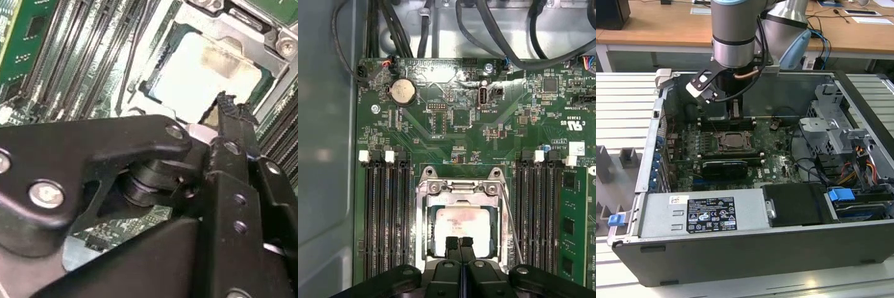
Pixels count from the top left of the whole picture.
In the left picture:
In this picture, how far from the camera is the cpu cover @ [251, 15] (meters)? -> 0.168
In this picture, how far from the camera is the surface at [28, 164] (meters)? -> 0.077
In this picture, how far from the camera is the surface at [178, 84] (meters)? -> 0.187
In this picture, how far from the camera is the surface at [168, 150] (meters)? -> 0.105
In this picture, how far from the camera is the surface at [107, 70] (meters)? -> 0.192
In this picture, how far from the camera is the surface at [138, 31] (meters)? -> 0.180
